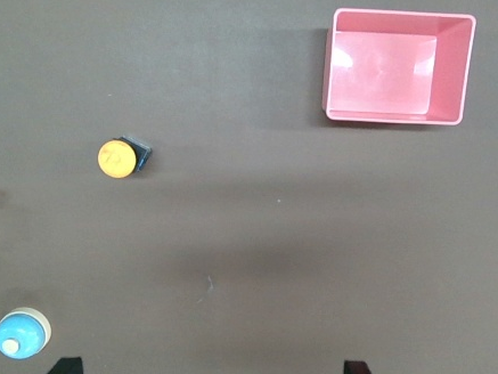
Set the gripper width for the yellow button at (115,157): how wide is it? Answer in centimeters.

3.9 cm

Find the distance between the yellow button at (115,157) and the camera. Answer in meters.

0.456 m

